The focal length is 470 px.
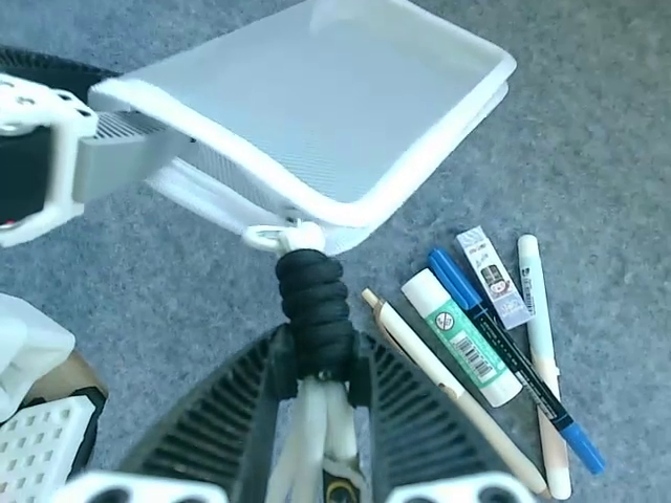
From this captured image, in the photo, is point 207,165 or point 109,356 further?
point 109,356

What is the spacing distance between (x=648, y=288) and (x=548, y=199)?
7.7cm

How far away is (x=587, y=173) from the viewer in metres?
0.302

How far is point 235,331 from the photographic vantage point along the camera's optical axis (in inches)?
10.59

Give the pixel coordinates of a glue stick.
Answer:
(462, 335)

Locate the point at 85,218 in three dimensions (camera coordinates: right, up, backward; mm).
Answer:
(-158, 20, -286)

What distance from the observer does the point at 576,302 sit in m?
0.278

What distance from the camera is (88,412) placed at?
0.250 m

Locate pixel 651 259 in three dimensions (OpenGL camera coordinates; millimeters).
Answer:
(184, -4, -287)

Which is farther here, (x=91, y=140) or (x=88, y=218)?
(x=88, y=218)

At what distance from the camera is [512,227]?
0.289m

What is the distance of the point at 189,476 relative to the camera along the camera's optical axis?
7.8 cm

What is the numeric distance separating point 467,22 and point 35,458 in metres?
0.370

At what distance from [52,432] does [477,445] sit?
9.26 inches

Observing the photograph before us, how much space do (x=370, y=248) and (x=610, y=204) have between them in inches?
6.03

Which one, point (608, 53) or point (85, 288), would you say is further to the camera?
point (608, 53)

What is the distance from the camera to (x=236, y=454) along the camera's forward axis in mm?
85

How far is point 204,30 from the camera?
1.068ft
